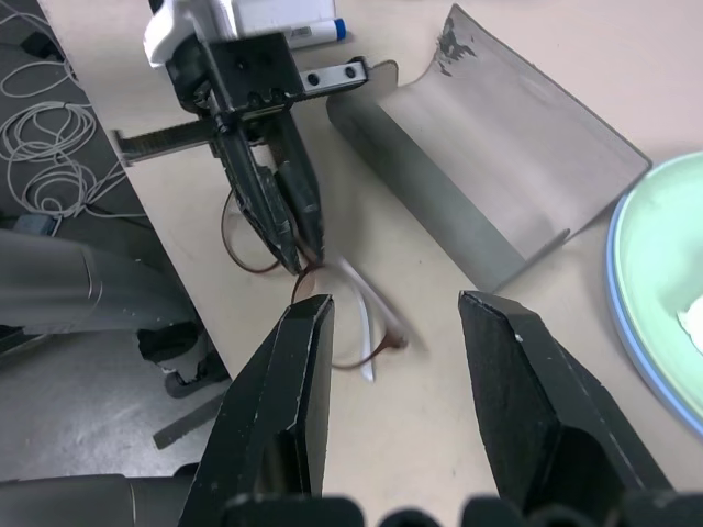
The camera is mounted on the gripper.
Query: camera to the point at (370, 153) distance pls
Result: 25.5 centimeters
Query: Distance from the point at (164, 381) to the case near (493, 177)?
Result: 76.0 centimeters
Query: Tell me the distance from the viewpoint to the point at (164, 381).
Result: 82.0 centimeters
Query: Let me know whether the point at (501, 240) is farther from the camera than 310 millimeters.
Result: No
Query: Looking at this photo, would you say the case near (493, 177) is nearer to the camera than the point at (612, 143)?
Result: No
